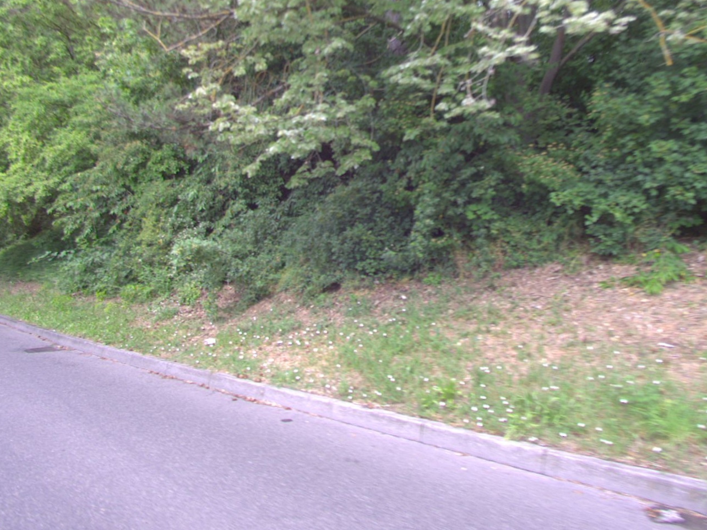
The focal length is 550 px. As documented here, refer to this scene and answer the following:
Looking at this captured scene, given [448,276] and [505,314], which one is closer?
[505,314]

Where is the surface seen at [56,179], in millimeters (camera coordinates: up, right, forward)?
(2076, -7394, 13797)

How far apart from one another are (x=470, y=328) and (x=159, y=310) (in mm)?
5850

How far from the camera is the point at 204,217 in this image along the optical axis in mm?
11606

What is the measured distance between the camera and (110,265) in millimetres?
12419

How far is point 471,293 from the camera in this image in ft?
22.2

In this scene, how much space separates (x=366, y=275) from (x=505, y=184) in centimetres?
223

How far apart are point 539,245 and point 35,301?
12258 millimetres

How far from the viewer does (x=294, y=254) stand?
8.91m

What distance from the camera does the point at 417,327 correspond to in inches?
247

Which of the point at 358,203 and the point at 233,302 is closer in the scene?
the point at 358,203

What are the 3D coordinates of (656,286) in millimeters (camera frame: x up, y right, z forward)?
(-208, 3053, 5473)

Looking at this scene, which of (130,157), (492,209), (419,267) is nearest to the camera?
(492,209)

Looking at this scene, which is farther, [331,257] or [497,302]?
[331,257]

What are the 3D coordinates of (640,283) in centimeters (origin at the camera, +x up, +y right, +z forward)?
(-19, 305, 577)

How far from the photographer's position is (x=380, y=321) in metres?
6.63

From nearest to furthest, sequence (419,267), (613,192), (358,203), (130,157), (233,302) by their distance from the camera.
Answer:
(613,192) → (419,267) → (358,203) → (233,302) → (130,157)

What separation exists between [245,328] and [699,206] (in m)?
5.76

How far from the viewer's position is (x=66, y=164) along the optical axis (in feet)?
47.6

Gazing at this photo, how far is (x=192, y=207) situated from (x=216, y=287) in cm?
207

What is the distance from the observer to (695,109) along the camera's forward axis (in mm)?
5797

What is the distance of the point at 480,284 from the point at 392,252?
1189 millimetres

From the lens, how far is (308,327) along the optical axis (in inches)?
285
